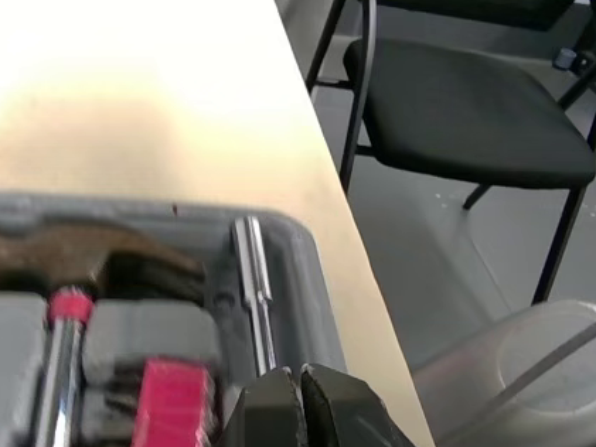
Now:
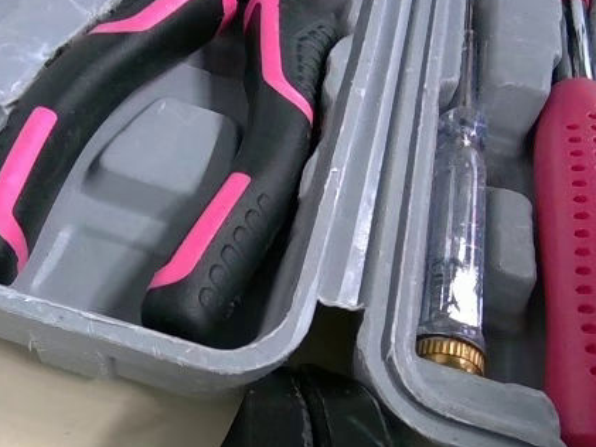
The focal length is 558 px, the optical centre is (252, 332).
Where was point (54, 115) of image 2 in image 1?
out of view
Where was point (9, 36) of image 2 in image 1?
out of view
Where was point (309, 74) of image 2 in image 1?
out of view
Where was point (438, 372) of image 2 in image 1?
out of view
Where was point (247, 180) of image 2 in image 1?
out of view
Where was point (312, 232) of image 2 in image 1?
out of view
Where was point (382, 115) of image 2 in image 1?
out of view
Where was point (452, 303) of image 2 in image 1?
out of view
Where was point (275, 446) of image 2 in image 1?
on the gripper
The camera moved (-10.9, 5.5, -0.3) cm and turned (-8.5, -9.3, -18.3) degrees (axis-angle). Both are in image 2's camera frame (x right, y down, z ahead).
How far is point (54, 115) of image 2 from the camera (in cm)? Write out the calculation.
In image 1: out of view, so can't triangulate
Depth by eye ≈ 9.2 cm
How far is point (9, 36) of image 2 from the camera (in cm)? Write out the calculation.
In image 1: out of view, so can't triangulate
Depth by eye ≈ 10.4 cm
